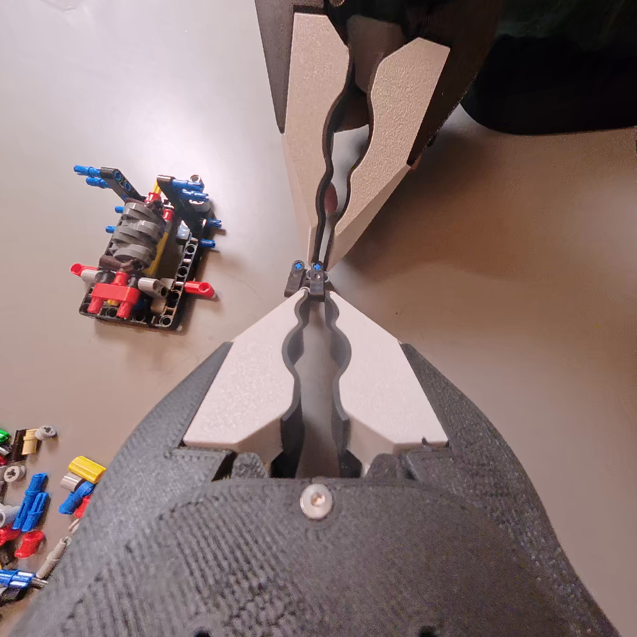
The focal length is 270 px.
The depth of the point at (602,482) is 14.5 centimetres.
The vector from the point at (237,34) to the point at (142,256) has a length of 23.7 centimetres.
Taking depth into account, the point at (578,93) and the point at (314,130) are 22.6 centimetres apart.
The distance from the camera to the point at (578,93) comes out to 19.9 centimetres.
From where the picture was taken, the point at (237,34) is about 23.7 centimetres away.
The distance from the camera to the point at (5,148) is 20.0 centimetres.
